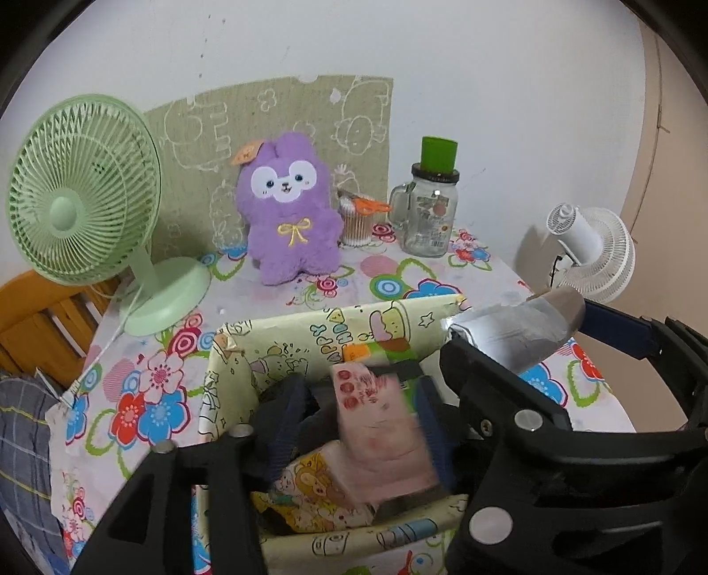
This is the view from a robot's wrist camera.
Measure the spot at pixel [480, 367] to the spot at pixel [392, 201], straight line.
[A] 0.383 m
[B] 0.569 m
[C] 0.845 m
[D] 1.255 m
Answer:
A
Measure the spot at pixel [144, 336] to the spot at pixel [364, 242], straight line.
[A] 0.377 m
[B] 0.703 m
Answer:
A
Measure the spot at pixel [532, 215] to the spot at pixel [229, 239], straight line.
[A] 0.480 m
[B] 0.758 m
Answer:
B
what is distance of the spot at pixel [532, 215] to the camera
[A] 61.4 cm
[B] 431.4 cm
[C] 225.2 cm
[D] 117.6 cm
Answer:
A
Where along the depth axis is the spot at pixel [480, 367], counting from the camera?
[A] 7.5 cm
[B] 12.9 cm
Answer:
A
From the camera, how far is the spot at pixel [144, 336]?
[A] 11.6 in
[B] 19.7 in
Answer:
A
